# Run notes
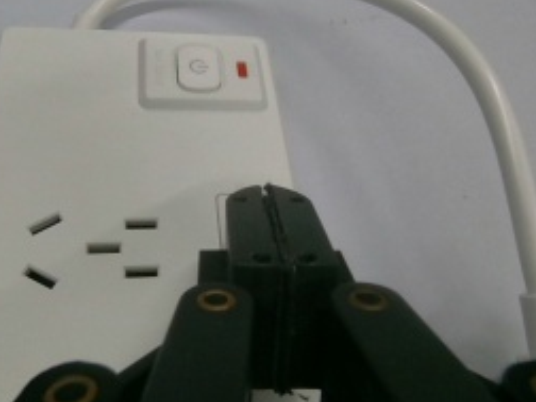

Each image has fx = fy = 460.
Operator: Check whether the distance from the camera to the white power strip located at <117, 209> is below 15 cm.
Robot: yes
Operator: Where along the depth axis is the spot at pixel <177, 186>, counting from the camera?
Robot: The depth is 12.0 cm.
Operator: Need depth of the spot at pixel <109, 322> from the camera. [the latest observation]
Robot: That's 10.0 cm.
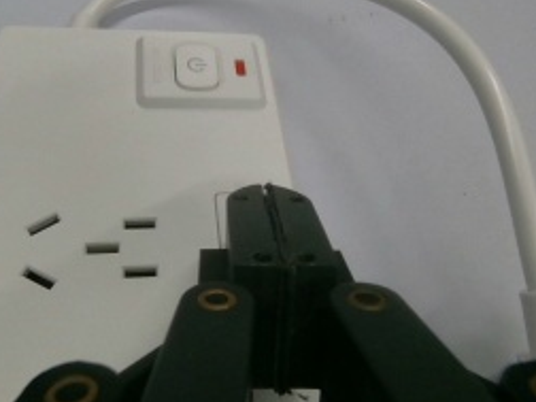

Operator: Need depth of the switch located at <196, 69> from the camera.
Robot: 13.7 cm or so.
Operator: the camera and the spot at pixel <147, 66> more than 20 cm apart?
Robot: no
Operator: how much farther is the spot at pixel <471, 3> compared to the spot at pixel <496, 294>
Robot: by 7.7 cm
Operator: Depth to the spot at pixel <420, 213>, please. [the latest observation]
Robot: Roughly 16.3 cm from the viewpoint.
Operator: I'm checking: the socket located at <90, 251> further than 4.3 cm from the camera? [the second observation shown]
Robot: yes
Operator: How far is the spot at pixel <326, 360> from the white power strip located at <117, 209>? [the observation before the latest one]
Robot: The distance is about 6.4 cm.
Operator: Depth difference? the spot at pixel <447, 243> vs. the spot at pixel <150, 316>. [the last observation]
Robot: I'd say 5.7 cm.
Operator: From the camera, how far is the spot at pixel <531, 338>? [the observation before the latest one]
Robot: Close to 12.1 cm.
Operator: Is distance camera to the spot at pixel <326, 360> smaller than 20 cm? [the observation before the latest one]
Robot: yes
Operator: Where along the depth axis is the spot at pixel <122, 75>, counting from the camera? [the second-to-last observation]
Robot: It's 13.4 cm away.
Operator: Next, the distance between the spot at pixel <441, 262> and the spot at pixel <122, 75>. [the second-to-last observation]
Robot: Around 11.7 cm, point to point.
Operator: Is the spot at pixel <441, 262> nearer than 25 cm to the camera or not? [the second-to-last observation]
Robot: yes
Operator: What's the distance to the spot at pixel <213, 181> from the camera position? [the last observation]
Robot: It's about 12.3 cm away.
